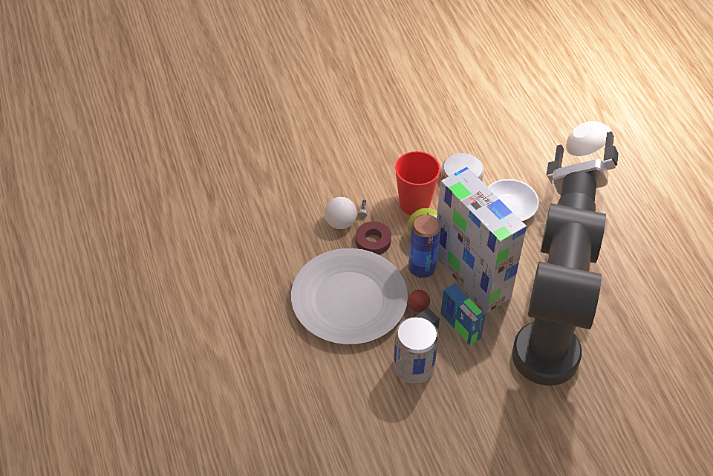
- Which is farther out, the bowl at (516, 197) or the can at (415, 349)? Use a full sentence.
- In terms of distance to the camera, between the bowl at (516, 197) and the can at (415, 349) the larger belongs to the bowl.
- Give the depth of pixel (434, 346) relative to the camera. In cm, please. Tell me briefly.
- The camera's distance to pixel (434, 346) comes out to 187 centimetres.
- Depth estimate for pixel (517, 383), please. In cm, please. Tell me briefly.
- The picture puts pixel (517, 383) at a depth of 195 centimetres.
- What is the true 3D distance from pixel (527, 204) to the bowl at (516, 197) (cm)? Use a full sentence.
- The distance of pixel (527, 204) from the bowl at (516, 197) is about 3 centimetres.
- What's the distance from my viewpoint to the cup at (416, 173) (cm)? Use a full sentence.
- Measured from the camera, the cup at (416, 173) is 217 centimetres away.
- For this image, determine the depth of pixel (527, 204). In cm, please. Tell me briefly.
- The picture puts pixel (527, 204) at a depth of 219 centimetres.
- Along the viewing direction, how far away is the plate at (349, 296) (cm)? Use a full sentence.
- Looking through the camera, the plate at (349, 296) is about 205 centimetres away.
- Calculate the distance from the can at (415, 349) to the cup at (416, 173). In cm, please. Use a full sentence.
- The actual distance between the can at (415, 349) and the cup at (416, 173) is close to 45 centimetres.
